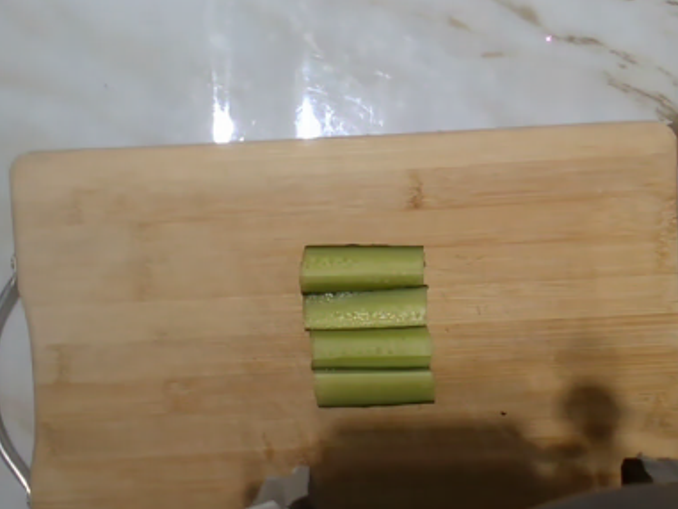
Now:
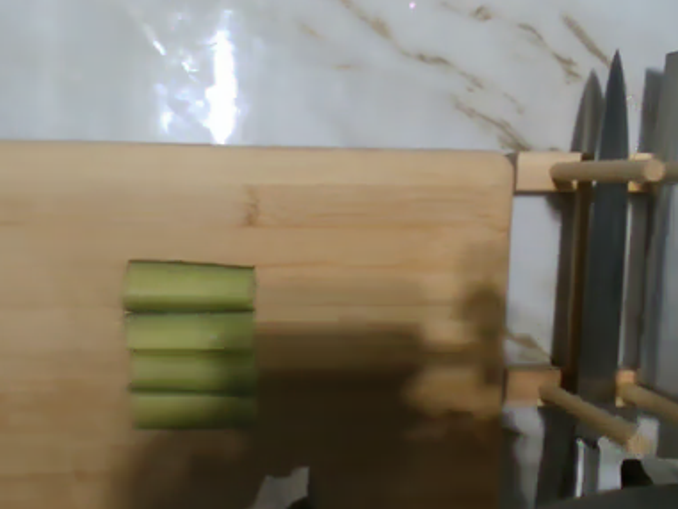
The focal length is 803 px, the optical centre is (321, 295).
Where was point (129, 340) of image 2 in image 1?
[308, 322]
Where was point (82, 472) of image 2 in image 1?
[270, 451]
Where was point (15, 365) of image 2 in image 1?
[206, 351]
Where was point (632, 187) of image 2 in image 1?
out of view
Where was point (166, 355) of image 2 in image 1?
[344, 333]
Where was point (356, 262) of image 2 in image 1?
[522, 237]
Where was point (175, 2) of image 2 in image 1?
[335, 11]
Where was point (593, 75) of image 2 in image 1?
out of view
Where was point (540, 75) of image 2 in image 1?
out of view
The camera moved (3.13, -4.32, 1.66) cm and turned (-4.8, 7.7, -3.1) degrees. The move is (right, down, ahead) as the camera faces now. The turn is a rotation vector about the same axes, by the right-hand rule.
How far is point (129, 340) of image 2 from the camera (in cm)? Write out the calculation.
Match in image 1: (308, 322)
Lens distortion: small
With the camera's turn undone = (308, 322) rotated by (4.8, -7.7, 3.1) degrees = (199, 251)
Shift in y = 251 - 340 = -89 px
Pixels from centre = 251 - 295 = -44 px
Depth = (focal length * move down - pixels from centre * move ahead) / shift = (803 * (-4.32) - (-44) * 1.66) / (-89) = (-3468.96 - (-73.04)) / (-89) = -3395.92 / (-89) = 38.2 cm
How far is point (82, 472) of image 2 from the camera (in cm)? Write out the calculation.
Match in image 1: (270, 451)
Lens distortion: small
With the camera's turn undone = (270, 451) rotated by (4.8, -7.7, 3.1) degrees = (155, 378)
Shift in y = 378 - 472 = -94 px
Pixels from centre = 378 - 295 = 83 px
Depth = (focal length * move down - pixels from centre * move ahead) / shift = (803 * (-4.32) - 83 * 1.66) / (-94) = (-3468.96 - 137.78) / (-94) = -3606.74 / (-94) = 38.4 cm
